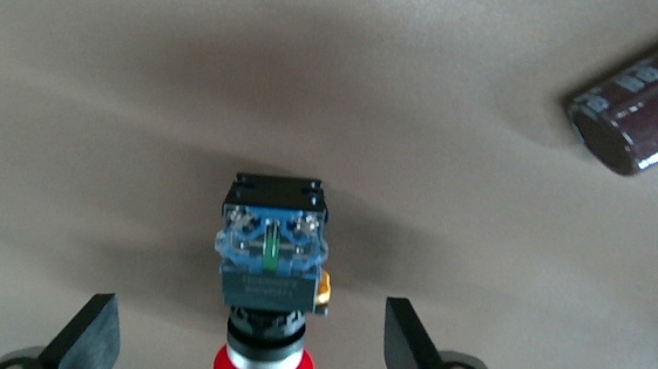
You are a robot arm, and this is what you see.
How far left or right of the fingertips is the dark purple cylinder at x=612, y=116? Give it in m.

right 0.110 m

